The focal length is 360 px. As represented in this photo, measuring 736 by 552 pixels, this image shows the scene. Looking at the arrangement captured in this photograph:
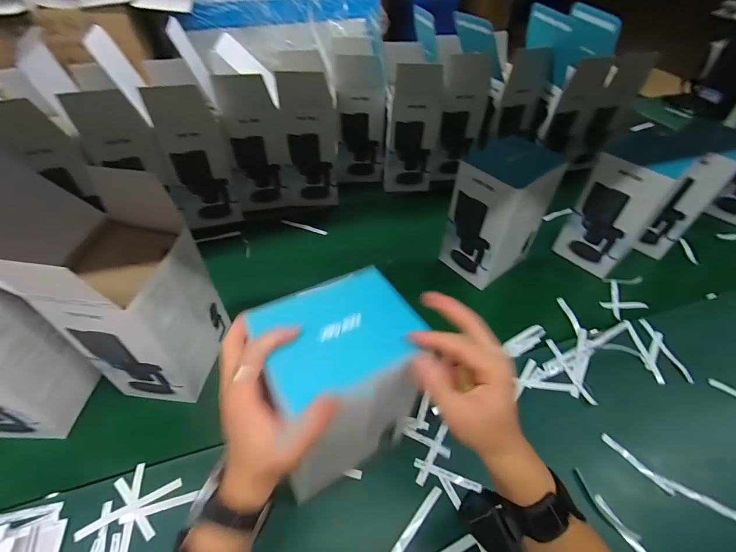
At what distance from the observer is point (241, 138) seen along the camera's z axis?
733 millimetres

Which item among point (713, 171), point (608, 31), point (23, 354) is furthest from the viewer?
point (608, 31)

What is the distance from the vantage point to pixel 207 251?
73.8 centimetres

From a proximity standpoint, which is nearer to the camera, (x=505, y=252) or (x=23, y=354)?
(x=23, y=354)

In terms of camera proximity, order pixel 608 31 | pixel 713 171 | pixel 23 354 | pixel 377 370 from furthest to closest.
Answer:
pixel 608 31
pixel 713 171
pixel 23 354
pixel 377 370

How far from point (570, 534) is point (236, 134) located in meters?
0.798

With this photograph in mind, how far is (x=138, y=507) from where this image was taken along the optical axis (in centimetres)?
43.9

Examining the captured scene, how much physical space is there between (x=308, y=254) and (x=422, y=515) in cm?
52.4

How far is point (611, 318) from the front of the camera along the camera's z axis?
638mm

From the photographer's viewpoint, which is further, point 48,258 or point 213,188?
point 213,188

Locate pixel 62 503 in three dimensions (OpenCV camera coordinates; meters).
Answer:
(-0.382, 0.284, 0.444)

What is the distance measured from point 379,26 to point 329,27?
7.46 inches

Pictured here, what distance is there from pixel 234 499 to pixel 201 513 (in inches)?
1.04

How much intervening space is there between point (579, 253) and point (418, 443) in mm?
516

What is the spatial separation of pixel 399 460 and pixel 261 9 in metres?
1.432

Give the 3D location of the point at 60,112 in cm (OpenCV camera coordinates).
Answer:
(-50.8, -27.0, 58.7)

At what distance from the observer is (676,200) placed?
69.2 centimetres

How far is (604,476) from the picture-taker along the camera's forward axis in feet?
1.528

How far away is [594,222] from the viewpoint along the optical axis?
0.683 metres

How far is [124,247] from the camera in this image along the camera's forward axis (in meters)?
0.445

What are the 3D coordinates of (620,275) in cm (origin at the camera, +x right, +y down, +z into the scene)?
(57.5, -0.2, 81.0)

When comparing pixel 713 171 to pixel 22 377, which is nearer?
pixel 22 377

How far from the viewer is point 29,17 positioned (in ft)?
3.183
